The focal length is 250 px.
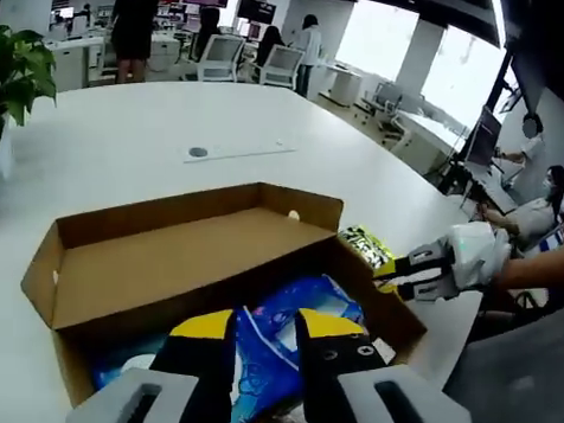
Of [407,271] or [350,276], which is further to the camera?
[407,271]

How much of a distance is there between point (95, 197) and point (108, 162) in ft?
0.335

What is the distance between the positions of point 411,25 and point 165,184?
222.86 inches

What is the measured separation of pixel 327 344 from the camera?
7.7 centimetres

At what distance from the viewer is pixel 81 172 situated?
343mm

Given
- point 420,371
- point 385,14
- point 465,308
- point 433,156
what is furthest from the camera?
point 385,14

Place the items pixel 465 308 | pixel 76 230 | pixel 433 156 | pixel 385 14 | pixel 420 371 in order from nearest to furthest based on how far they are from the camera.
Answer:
pixel 76 230 < pixel 420 371 < pixel 465 308 < pixel 433 156 < pixel 385 14

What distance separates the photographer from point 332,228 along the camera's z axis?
0.287 metres

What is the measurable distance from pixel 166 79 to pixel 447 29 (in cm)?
505.5

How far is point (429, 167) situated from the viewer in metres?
2.438

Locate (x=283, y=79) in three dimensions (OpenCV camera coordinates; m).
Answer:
(0.039, -1.659, 2.870)

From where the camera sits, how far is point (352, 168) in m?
0.641

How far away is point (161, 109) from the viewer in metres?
0.615

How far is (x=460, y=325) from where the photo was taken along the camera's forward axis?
32.8 cm

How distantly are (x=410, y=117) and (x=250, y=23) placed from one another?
9.383 feet

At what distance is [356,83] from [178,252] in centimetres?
515.8

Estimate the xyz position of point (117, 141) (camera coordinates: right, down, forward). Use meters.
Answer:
(-0.353, -0.149, 0.443)

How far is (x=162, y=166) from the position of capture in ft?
1.389

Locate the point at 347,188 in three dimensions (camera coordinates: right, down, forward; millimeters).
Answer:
(148, -50, 551)

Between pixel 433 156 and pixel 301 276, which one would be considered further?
pixel 433 156

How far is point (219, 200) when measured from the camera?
1.130ft

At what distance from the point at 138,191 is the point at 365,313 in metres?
0.373
